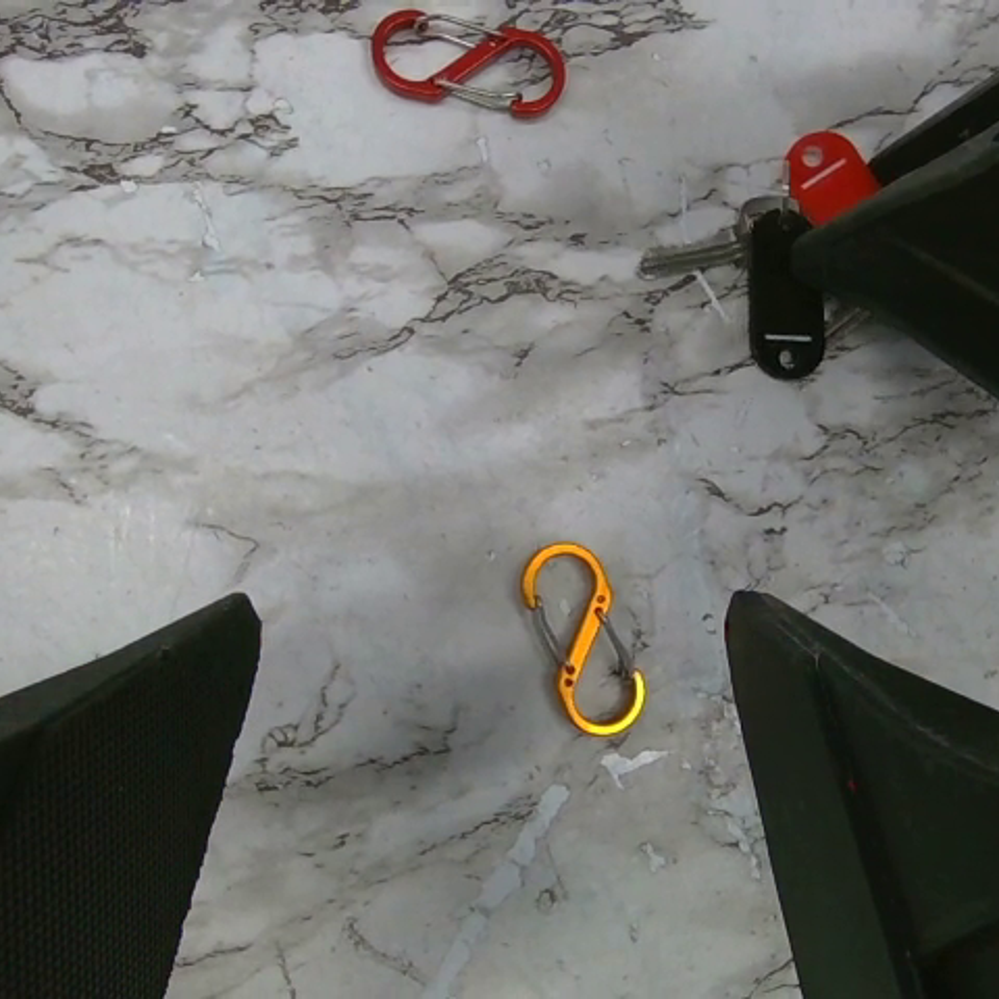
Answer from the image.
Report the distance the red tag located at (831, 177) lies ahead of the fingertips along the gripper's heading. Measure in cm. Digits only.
13.6
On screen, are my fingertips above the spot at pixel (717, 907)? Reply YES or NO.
YES
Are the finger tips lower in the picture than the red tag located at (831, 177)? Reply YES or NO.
YES
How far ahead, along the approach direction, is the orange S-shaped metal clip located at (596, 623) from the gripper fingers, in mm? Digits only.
31
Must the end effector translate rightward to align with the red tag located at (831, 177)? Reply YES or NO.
YES
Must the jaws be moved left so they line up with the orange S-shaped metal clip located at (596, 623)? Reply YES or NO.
NO
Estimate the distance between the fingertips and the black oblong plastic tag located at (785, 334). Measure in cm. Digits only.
12.9
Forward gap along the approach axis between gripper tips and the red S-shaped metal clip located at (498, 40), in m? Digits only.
0.152
